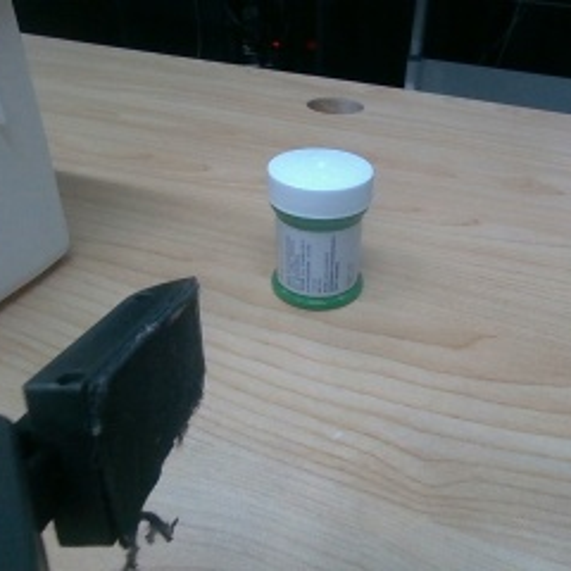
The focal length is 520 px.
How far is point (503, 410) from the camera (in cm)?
17.7
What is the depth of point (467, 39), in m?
1.213
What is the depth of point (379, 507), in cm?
14.4
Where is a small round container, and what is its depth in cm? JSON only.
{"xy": [322, 179], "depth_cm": 19.4}
